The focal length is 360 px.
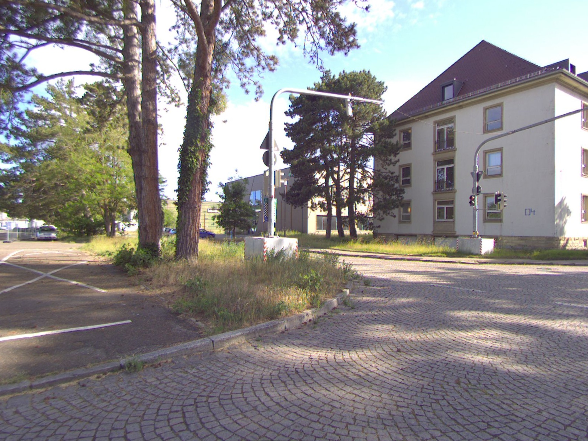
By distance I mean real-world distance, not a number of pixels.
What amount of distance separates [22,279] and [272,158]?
837cm

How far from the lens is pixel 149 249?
10.7 meters

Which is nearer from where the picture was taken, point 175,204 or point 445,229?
point 175,204

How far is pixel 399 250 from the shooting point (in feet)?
72.5

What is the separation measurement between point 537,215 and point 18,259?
31.2 metres

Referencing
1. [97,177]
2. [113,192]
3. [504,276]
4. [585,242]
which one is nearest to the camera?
[504,276]

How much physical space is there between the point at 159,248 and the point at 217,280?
166 inches

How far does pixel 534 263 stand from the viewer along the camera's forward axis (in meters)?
16.4

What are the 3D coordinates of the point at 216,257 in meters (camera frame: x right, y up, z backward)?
(-2.43, -1.11, -11.15)

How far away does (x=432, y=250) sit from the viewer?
21.5 meters

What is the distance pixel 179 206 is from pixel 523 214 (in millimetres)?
26867

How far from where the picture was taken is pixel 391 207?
1495 inches

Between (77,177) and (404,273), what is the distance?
35.4 metres

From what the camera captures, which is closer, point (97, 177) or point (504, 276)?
point (504, 276)

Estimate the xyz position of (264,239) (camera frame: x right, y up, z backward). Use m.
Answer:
(-1.03, -0.62, -12.23)

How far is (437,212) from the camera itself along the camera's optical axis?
35.7 meters

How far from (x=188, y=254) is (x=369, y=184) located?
950 inches

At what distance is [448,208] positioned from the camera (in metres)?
36.3

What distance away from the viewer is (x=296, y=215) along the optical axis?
51.8m

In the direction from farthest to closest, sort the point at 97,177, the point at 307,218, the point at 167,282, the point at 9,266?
the point at 307,218
the point at 97,177
the point at 9,266
the point at 167,282

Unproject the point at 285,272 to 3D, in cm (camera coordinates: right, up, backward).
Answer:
(-23, -127, -923)

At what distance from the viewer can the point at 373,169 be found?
36.6 m

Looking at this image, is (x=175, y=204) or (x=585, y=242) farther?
(x=585, y=242)
